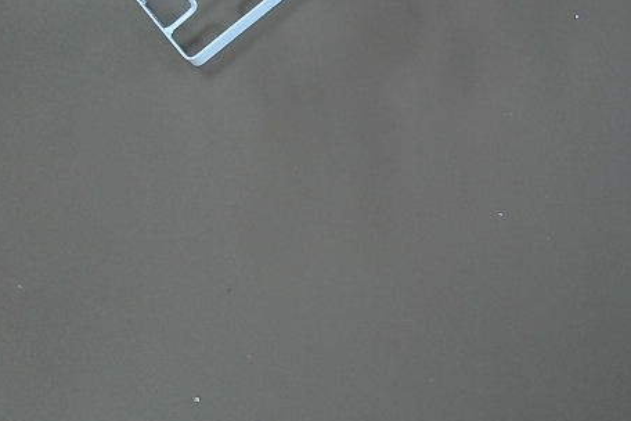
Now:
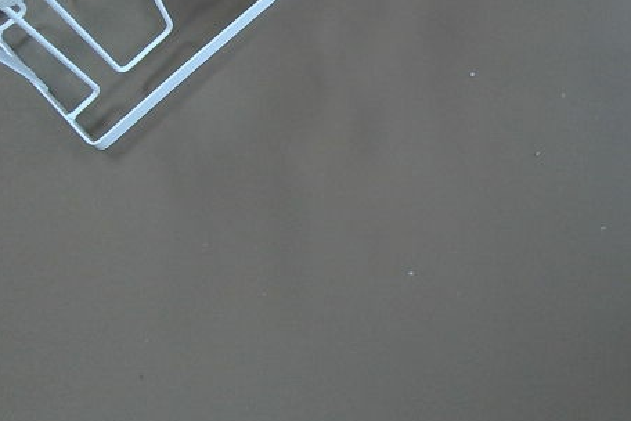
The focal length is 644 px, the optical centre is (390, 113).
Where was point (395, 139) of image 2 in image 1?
[490, 77]
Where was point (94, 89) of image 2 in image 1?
[192, 4]
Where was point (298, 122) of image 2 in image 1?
[392, 53]
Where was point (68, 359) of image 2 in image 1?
[156, 267]
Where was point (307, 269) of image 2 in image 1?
[394, 200]
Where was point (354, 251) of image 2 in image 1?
[442, 187]
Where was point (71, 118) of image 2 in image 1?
[168, 32]
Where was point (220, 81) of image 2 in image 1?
[316, 5]
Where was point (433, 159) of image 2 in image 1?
[529, 101]
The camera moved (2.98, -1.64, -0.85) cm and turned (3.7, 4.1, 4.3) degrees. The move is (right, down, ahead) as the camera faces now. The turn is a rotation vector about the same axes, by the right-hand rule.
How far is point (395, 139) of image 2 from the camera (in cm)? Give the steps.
Same point in image 1: (490, 77)
Lens distortion: small
With the camera's turn undone = (490, 77) rotated by (-3.7, -4.1, -4.3) degrees = (442, 113)
Parallax in x = 442 - 395 = 47 px
Pixels from centre = 442 - 390 = 52 px
Depth = (focal length · move right - pixels from centre · move ahead) / parallax = (644 · 2.98 - 52 · (-0.85)) / 47 = (1919.12 - (-44.2)) / 47 = 1963.32 / 47 = 41.8 cm
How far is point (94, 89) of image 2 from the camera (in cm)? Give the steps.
Same point in image 1: (192, 4)
Lens distortion: small
With the camera's turn undone = (192, 4) rotated by (-3.7, -4.1, -4.3) degrees = (136, 61)
Parallax in x = 136 - 94 = 42 px
Pixels from centre = 136 - 390 = -254 px
Depth = (focal length · move right - pixels from centre · move ahead) / parallax = (644 · 2.98 - (-254) · (-0.85)) / 42 = (1919.12 - 215.9) / 42 = 1703.22 / 42 = 40.6 cm
